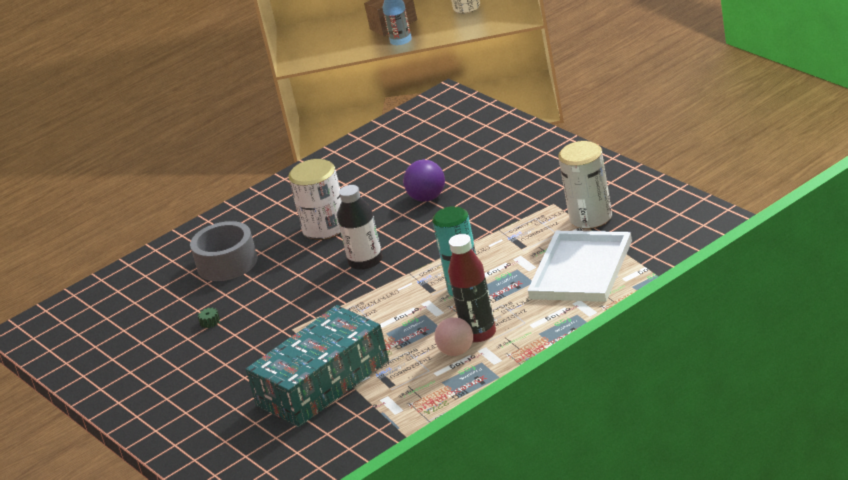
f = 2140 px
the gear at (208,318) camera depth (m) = 3.2
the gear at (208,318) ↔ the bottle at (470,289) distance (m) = 0.4
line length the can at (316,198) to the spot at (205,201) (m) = 1.7
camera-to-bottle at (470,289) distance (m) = 3.0
